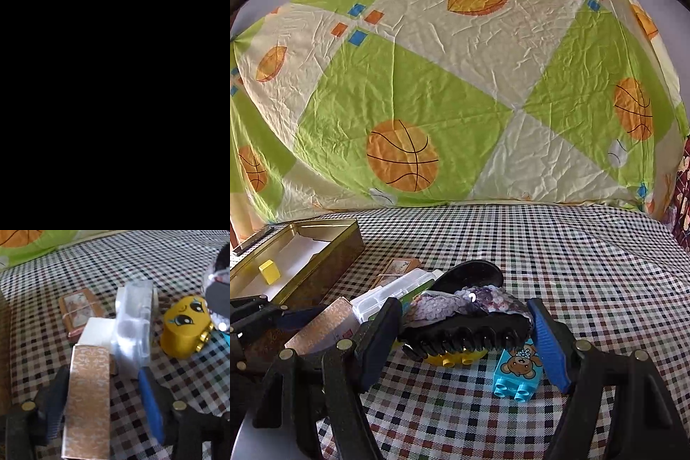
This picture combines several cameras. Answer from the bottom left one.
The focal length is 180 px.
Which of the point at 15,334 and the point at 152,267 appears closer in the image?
the point at 15,334

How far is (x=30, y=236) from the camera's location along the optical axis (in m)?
0.29

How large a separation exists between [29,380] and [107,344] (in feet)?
0.28

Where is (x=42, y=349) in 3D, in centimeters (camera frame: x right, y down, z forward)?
(-7.6, 0.6, 18.0)

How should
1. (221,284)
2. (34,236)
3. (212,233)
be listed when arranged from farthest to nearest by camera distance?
(212,233)
(34,236)
(221,284)

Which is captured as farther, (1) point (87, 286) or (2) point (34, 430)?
(1) point (87, 286)

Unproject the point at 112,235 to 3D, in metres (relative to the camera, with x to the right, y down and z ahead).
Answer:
(-0.002, -0.278, 0.396)

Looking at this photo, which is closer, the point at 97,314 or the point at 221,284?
the point at 221,284

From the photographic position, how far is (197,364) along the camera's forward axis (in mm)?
154

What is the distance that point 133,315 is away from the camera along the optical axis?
0.13 m

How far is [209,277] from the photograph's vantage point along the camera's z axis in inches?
3.95

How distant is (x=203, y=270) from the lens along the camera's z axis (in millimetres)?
261

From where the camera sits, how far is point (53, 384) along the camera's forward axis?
0.10 m

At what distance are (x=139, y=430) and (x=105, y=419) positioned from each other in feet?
0.15

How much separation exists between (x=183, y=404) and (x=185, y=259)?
29.8 cm

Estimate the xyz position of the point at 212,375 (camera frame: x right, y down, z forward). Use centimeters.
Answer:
(8.8, 2.9, 14.4)

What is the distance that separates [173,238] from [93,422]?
16.77 inches

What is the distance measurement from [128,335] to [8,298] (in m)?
0.25

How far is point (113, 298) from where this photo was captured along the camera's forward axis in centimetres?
22.8

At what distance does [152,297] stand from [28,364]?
0.449 feet

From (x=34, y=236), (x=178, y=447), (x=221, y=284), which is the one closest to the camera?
(x=178, y=447)

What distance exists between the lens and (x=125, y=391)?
14.5 cm

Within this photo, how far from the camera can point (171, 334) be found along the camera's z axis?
14.4 centimetres
